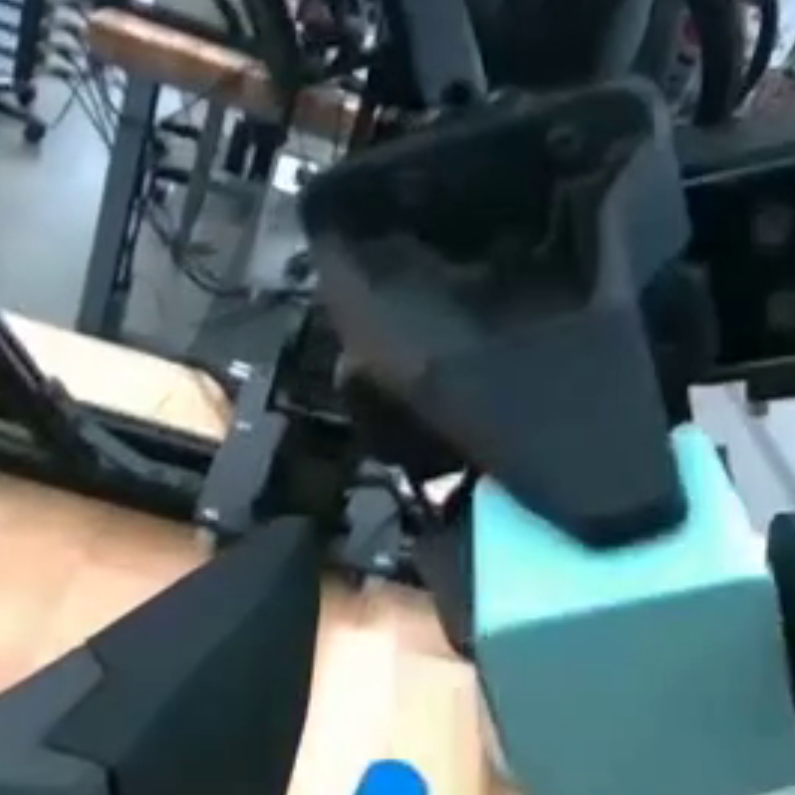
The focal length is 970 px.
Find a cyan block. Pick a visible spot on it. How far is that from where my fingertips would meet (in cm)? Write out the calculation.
Where the fingertips would meet: pixel (552, 566), depth: about 10.9 cm
Cyan block: pixel (632, 662), depth: about 9.4 cm
Forward = object depth - fingertip depth = 9.4 - 10.9 = -1.5 cm
Right of the fingertips: about 0.7 cm
Down from the fingertips: about 0.7 cm
Distance = sqrt(forward^2 + right^2 + down^2) = sqrt((-1.5)^2 + 0.7^2 + 0.7^2) = 1.8 cm
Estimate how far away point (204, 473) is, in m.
0.611
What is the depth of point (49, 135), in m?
3.048
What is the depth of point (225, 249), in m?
2.485
